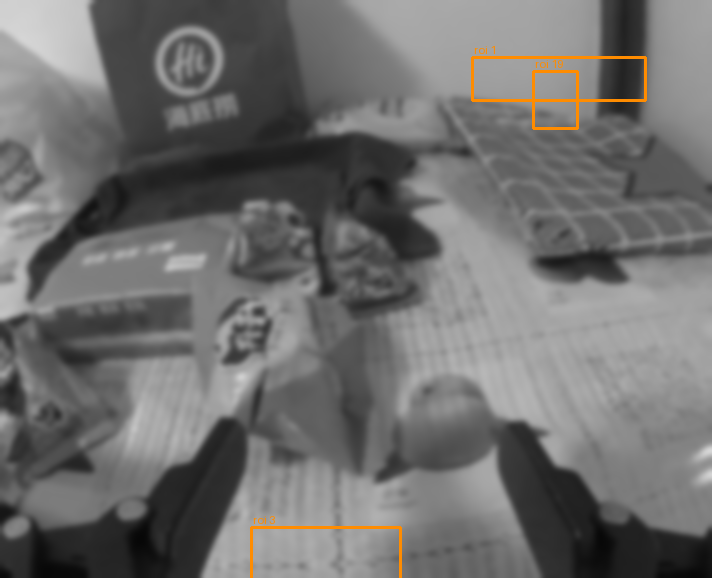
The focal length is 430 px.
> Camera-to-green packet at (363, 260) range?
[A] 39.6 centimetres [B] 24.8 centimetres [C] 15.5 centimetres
B
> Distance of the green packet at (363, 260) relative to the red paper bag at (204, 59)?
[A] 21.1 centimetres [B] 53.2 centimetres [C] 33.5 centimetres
C
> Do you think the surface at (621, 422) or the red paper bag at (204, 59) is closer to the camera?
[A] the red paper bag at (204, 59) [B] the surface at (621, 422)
B
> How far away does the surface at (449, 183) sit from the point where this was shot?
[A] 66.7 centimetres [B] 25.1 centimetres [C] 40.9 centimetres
C
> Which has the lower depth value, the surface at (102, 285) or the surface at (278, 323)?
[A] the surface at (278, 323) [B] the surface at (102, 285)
A
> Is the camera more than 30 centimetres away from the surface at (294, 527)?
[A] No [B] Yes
A
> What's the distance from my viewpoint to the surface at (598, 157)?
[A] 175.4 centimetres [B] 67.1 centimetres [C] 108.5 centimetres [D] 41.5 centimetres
D
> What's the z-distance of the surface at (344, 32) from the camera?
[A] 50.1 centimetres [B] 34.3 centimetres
A
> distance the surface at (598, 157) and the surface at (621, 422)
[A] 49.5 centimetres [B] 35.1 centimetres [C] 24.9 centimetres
B
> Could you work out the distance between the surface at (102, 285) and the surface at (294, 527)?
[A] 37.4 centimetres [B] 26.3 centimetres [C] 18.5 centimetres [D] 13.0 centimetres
C
